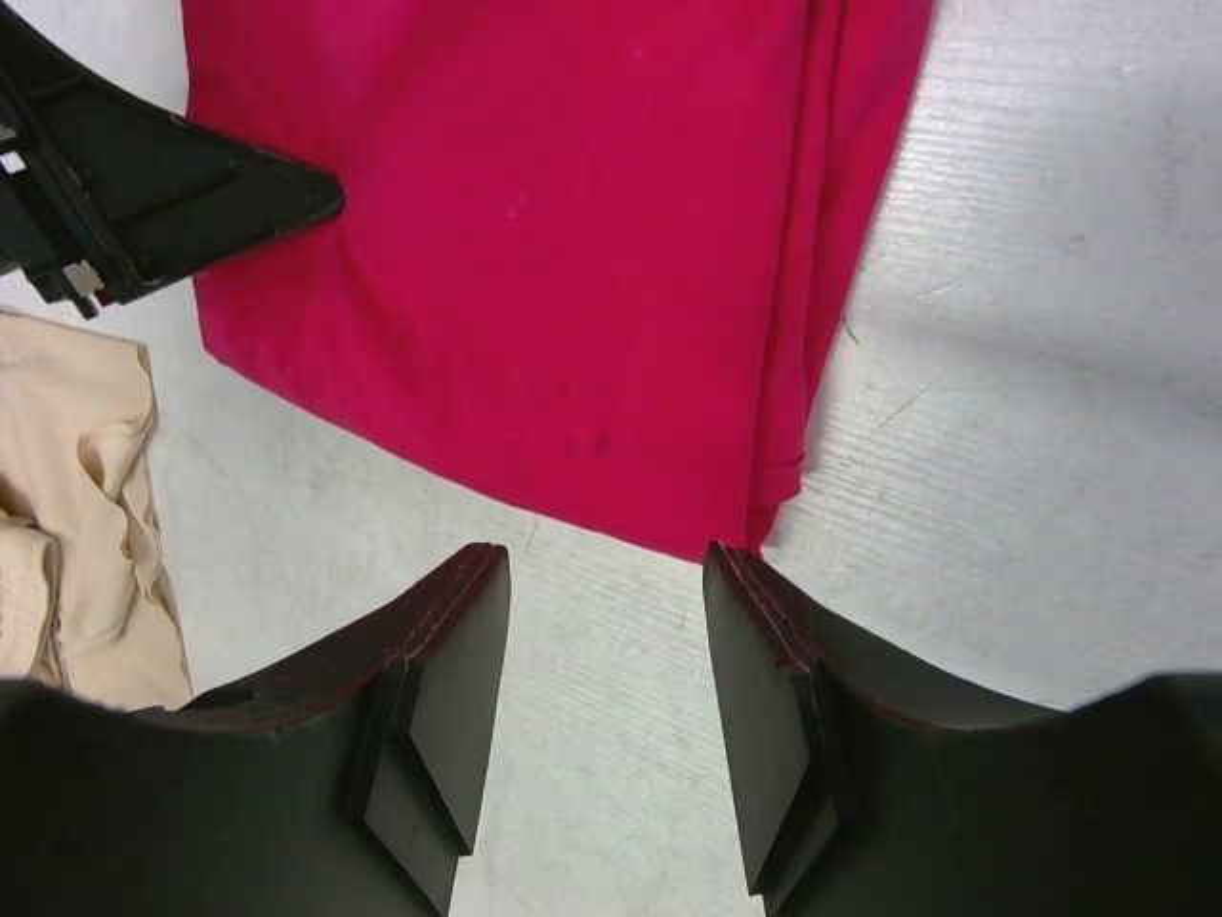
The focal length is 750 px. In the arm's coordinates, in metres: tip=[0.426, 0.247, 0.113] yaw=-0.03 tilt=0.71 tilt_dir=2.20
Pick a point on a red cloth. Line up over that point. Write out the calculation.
Red cloth: pixel (569, 297)
Going straight down, the gripper lands at: (727, 441)
Offset right in the picture ~ -0.054 m
Offset up in the picture ~ 0.037 m
Picture right, in the arm's axes = (cos(yaw), sin(yaw)) = (cos(-0.03), sin(-0.03)) = (1.000, -0.030)
Picture up, in the arm's axes = (-sin(yaw), cos(yaw)) = (0.030, 1.000)
Move = offset right * picture right + offset up * picture up = -0.054 * (1.000, -0.030) + 0.037 * (0.030, 1.000) = (-0.053, 0.039) m
New position = tip + move = (0.426, 0.247) + (-0.053, 0.039) = (0.373, 0.286) m
Distance to move = sqrt((-0.053)**2 + 0.039**2) = 0.066 m
Lined up already (within 0.02 m)? 0.066 >= 0.02, so no
